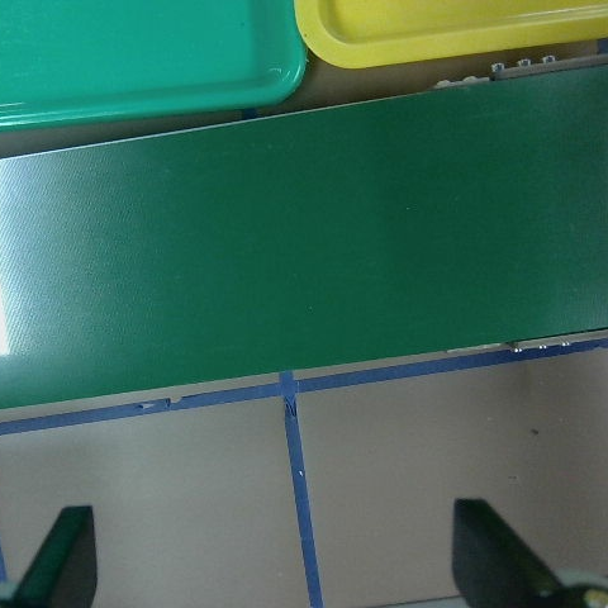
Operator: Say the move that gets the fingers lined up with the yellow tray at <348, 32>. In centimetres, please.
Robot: 6.7 centimeters to the right, then 21.0 centimeters up
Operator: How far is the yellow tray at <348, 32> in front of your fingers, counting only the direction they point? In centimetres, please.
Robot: 25.2 centimeters
